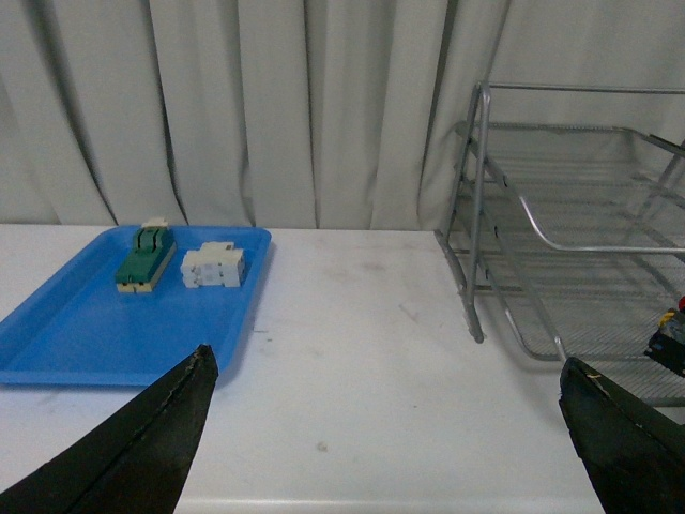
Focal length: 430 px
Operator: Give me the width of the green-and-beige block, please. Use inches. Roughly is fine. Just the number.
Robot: 2
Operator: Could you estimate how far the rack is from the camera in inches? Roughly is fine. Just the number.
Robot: 20
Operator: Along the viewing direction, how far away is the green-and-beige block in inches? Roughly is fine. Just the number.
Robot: 23
